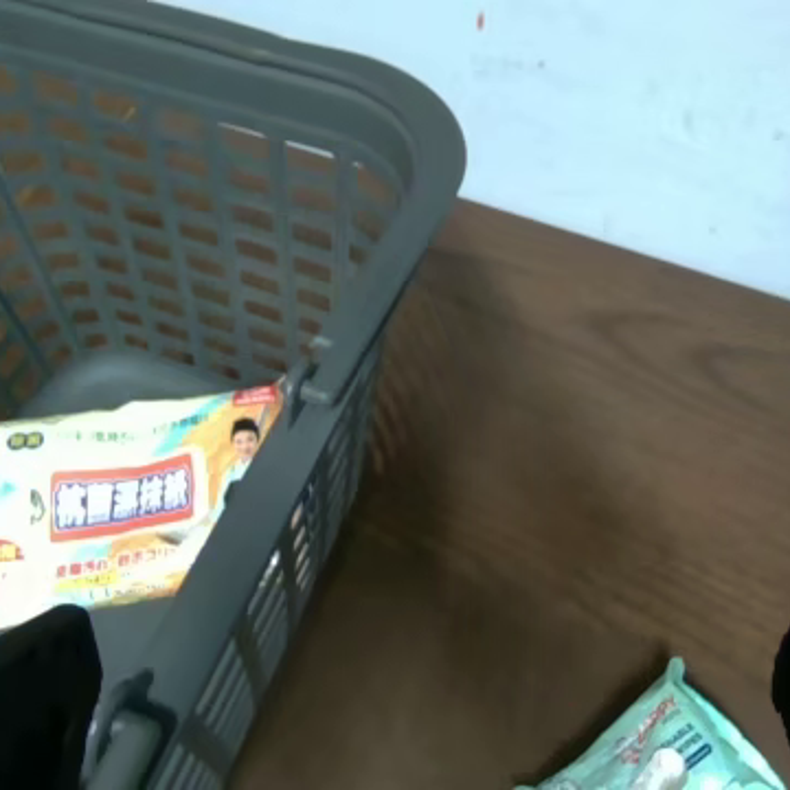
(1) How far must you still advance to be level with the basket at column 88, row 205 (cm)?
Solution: 33.8 centimeters
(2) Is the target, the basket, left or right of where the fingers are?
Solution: left
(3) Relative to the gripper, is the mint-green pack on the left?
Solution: no
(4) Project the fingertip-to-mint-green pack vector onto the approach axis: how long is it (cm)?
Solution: 18.6 centimeters
